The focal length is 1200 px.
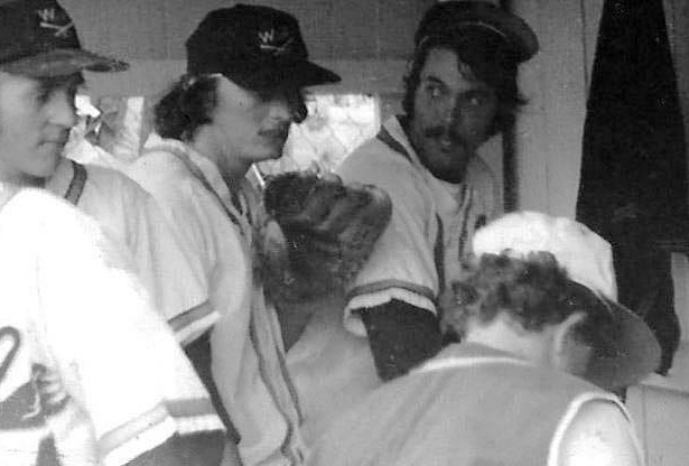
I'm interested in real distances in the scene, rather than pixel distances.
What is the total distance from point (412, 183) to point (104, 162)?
1.27 feet

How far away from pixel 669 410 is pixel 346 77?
75 cm

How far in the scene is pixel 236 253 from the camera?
136 cm

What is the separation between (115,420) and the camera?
109cm

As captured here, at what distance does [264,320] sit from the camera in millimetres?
1392

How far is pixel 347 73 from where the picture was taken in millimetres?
1658

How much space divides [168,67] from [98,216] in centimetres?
36

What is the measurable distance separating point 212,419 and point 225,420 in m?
0.21

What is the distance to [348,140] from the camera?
1.59 metres

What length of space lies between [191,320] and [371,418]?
31cm

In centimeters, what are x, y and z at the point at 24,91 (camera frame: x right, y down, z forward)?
(-33, -14, 120)

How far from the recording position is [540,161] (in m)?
1.85

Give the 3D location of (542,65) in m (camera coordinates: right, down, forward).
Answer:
(0.31, -0.27, 1.91)

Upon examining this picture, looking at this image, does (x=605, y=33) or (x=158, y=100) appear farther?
(x=605, y=33)

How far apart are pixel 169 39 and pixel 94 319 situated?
598mm

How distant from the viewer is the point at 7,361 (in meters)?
1.11

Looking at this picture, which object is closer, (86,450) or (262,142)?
(86,450)

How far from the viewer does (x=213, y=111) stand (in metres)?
1.38

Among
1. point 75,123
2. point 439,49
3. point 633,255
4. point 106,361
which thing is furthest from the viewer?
point 633,255

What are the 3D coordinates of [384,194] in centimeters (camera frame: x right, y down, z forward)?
(5, -5, 144)

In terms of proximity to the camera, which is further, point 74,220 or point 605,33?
point 605,33

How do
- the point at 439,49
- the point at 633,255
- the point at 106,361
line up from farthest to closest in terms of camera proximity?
1. the point at 633,255
2. the point at 439,49
3. the point at 106,361

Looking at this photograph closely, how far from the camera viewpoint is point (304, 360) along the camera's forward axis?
1.42 meters
